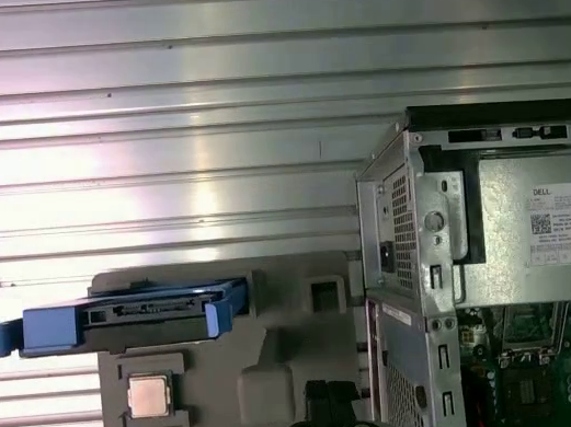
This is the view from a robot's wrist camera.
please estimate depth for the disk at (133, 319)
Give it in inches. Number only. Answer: 8.7
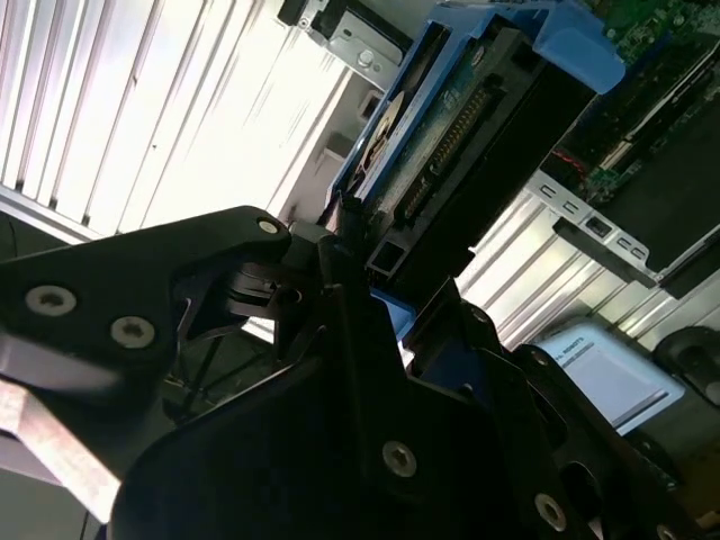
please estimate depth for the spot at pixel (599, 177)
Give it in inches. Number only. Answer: 18.1
